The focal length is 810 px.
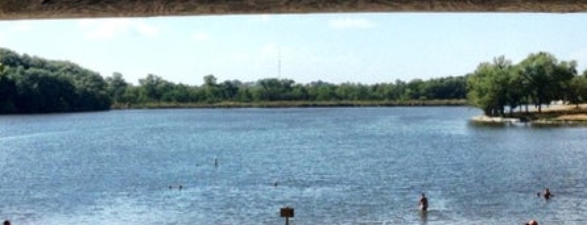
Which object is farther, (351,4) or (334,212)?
(334,212)

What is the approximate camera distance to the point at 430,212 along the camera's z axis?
4538cm

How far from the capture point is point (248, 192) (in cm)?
5518

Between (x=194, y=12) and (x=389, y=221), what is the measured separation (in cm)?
3582

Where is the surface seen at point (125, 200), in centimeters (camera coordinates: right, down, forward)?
(-1095, 578, 5280)

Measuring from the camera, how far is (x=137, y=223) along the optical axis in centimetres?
4317

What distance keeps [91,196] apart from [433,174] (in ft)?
88.8

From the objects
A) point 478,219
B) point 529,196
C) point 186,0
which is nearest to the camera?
point 186,0

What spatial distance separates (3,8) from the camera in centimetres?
694

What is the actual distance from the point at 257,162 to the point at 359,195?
27155 mm

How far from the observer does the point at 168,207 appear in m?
48.9

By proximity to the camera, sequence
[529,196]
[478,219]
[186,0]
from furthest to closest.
[529,196]
[478,219]
[186,0]

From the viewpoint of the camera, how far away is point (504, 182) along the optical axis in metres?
59.5

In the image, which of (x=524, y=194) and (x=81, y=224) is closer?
(x=81, y=224)

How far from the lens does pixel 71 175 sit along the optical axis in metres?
68.7

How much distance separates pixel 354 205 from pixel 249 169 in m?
25.6

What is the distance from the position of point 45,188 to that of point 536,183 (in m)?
35.7

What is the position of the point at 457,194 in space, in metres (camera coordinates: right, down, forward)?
(10.63, 5.32, 53.10)

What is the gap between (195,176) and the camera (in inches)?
2601

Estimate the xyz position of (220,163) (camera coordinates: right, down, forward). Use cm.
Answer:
(-694, 492, 7755)

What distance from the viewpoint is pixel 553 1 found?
277 inches

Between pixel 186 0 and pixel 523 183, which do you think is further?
pixel 523 183

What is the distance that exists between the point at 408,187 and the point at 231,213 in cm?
1640
